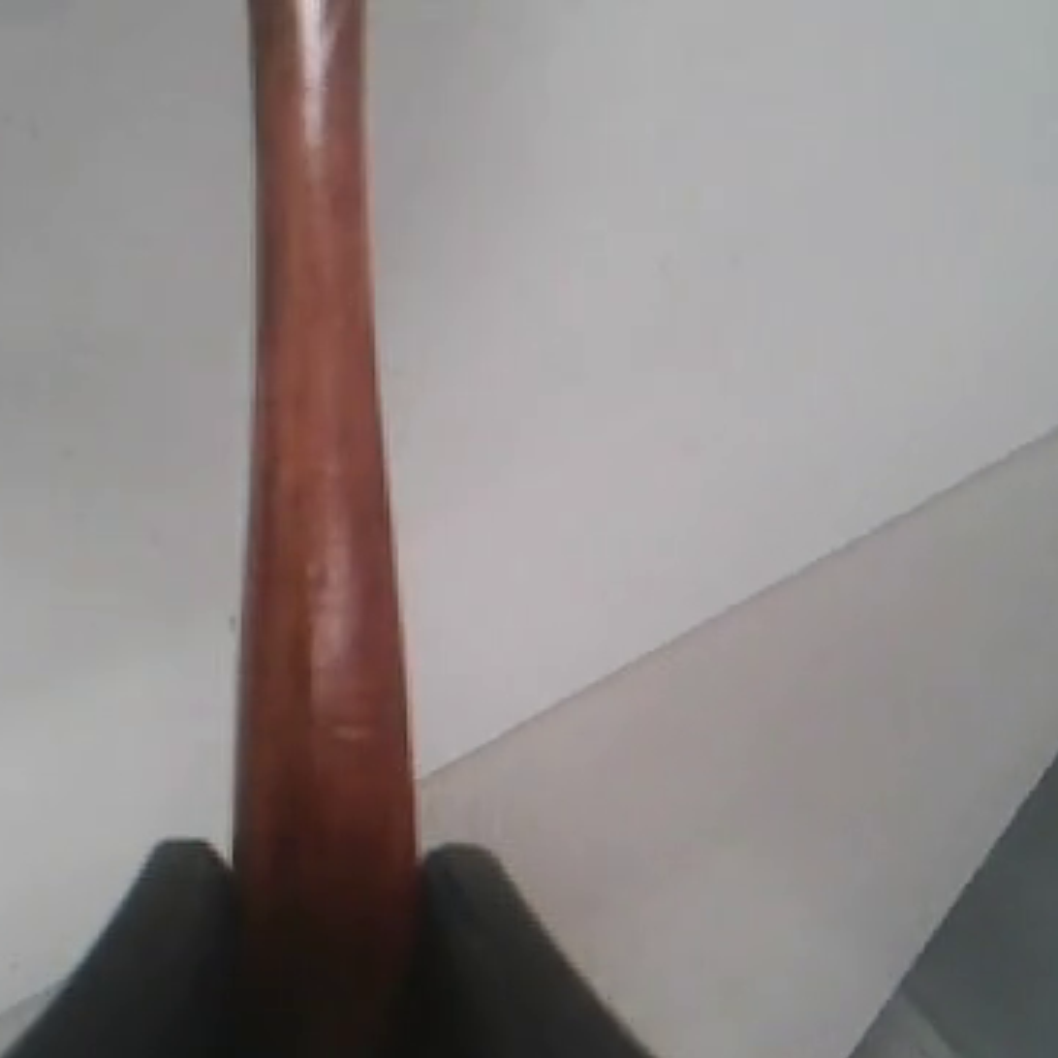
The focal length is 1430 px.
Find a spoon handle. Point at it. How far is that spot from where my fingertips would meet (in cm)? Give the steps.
Where the fingertips would meet: pixel (343, 1039), depth ≈ 12.0 cm
Spoon handle: pixel (324, 582), depth ≈ 11.1 cm
Forward = object depth - fingertip depth = 11.1 - 12.0 = -0.9 cm
Right of the fingertips ≈ -0.2 cm
Down from the fingertips ≈ -3.8 cm
Distance = √(forward² + right² + down²) = √((-0.9)² + (-0.2)² + (-3.8)²) = 3.9 cm
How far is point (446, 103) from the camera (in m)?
0.265
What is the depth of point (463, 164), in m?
0.277
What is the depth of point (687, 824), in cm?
59.5
